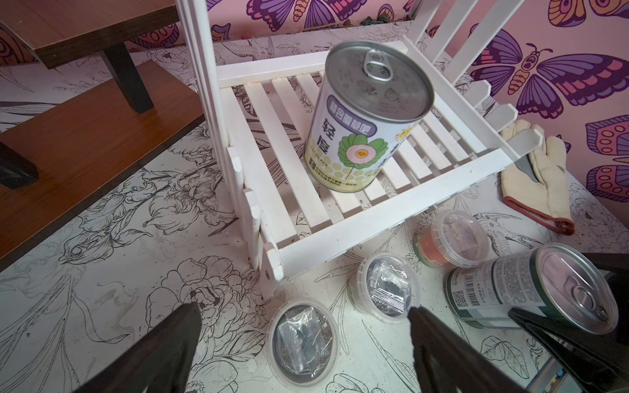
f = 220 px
Tell me how wide the flower-label can near (376, 94) is. (Unit: cm) Reply in plain English.
Answer:
A grasp on the flower-label can near (376, 94) requires a jaw opening of about 6.3 cm.
How far does the pale-labelled can near (547, 280) sit from the flower-label can near (376, 94)? (Unit: cm) Reply in plain English.
Answer:
Measured point to point, the flower-label can near (376, 94) and the pale-labelled can near (547, 280) are 23.8 cm apart.
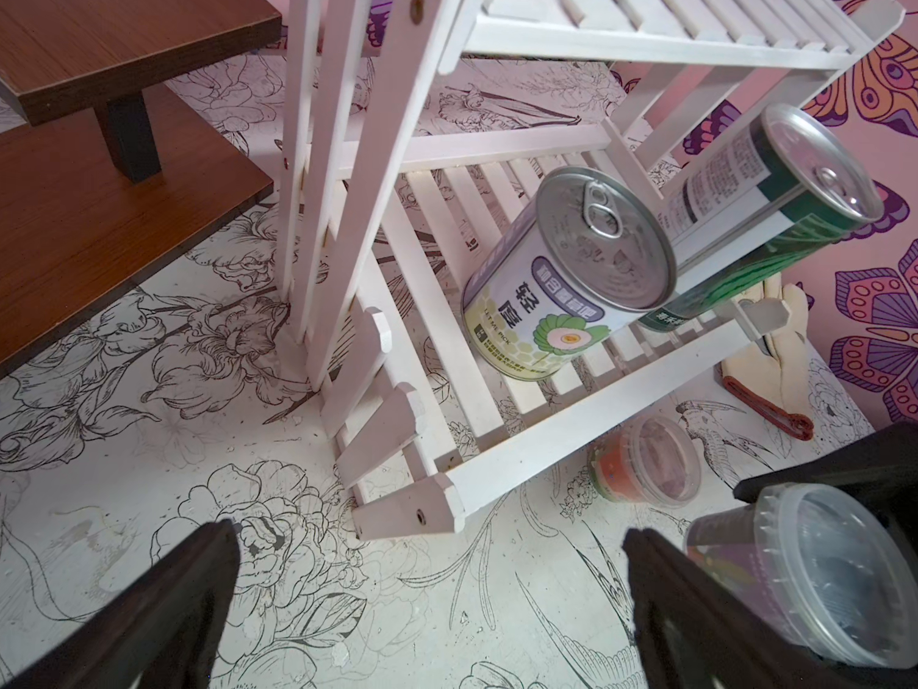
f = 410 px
How far does the green-striped can near (773, 196) sit from the flower-label can near (578, 270)? (Unit: cm) Reply in plain English.
Answer:
Measured point to point, the flower-label can near (578, 270) and the green-striped can near (773, 196) are 11.9 cm apart.
